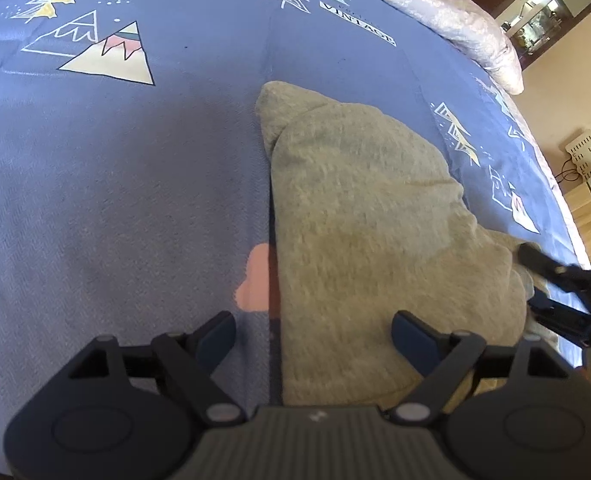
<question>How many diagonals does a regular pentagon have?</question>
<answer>A regular pentagon has five diagonals.</answer>
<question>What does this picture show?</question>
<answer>A black gripper is positioned over a crumpled greyish-beige piece of fabric lying on a blue sheet printed with mountains.</answer>
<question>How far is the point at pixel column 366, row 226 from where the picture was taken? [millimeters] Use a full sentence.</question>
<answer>The point at pixel column 366, row 226 has a depth from the camera of 158 millimetres.</answer>
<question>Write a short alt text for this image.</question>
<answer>A robot gripper reaches toward a piece of cloth on a bed.</answer>
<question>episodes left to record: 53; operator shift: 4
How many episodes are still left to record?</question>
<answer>53 episodes</answer>
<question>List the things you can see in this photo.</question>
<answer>Blue patterned bedding, greyish-beige garment or cloth, black gripper</answer>
